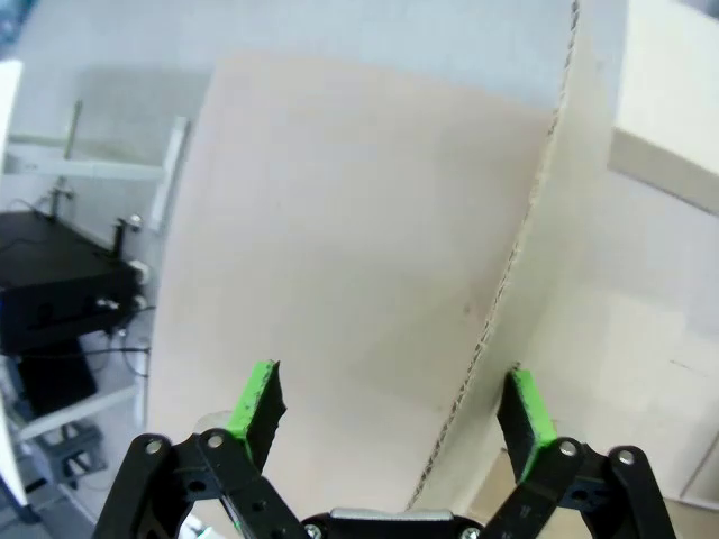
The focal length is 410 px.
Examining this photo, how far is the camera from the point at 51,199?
176.5 cm

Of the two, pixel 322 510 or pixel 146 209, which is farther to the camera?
pixel 146 209

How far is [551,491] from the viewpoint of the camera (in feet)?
0.259

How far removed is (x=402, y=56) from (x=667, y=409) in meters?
1.152

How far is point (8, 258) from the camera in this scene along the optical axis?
3.698 ft

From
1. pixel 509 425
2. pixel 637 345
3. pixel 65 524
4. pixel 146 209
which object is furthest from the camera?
pixel 65 524

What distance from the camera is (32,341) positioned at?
3.691 feet

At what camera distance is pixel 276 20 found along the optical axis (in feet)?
4.024

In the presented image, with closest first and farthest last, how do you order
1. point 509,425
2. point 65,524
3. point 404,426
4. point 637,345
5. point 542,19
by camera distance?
point 509,425 < point 637,345 < point 404,426 < point 542,19 < point 65,524

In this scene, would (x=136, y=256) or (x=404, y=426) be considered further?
(x=136, y=256)

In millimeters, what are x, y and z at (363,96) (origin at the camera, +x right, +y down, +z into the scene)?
(3, -153, 326)

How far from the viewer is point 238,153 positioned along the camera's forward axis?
0.377 m

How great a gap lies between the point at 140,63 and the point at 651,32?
6.199ft

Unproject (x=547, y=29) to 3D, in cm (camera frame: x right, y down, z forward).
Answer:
(54.7, -71.6, 94.8)

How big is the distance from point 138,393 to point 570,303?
188.1 cm

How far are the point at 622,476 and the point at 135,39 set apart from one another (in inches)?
82.77

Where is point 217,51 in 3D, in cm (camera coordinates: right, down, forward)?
(-53.9, -84.9, 131.5)

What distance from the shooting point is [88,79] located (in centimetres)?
159.3

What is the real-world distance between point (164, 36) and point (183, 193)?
150.9 centimetres

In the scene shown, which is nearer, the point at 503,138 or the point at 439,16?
the point at 503,138

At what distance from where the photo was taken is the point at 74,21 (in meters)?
1.622

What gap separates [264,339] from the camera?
0.388 m

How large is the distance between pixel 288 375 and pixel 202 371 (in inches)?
4.49
